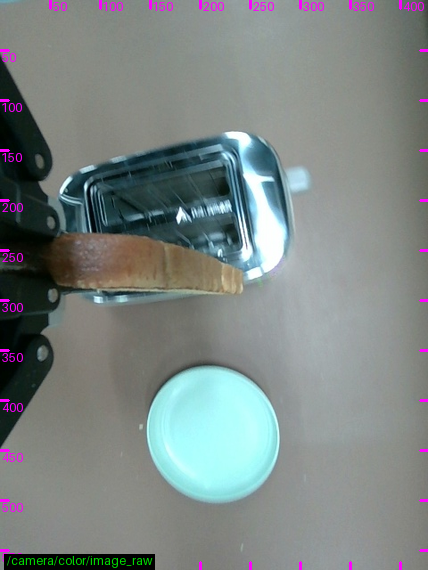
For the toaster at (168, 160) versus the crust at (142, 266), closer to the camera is the crust.
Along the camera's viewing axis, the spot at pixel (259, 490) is 21 inches out.
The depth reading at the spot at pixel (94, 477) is 22 inches.
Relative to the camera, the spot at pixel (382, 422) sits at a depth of 20 inches.
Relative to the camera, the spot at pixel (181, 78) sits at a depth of 21 inches.
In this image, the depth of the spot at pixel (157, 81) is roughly 21 inches.
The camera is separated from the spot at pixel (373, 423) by 20 inches.
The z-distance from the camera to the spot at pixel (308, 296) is 20 inches.
